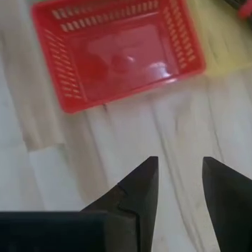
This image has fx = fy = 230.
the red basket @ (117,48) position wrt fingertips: 63 millimetres to the left / 44 millimetres up / 205 millimetres forward.
